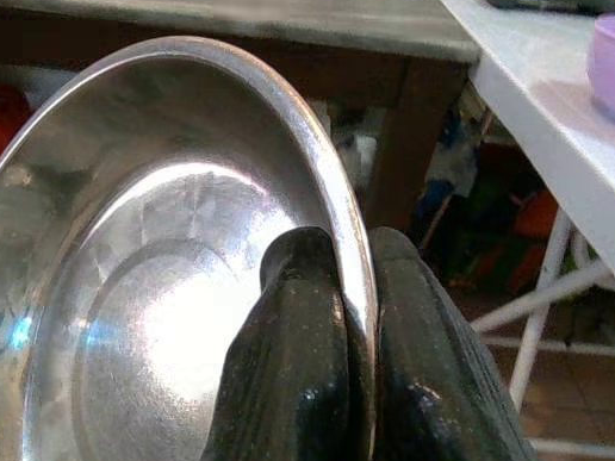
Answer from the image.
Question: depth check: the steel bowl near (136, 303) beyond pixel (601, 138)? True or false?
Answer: false

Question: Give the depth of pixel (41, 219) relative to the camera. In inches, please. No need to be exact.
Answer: 7 inches from the camera.

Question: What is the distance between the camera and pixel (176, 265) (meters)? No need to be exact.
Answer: I'd estimate 0.15 meters.

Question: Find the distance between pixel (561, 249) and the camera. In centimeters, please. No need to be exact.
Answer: The depth is 74 centimeters.

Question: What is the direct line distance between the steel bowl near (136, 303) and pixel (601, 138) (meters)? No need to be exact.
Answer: ~0.36 meters

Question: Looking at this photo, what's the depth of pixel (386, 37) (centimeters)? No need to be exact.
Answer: 52 centimeters, roughly.

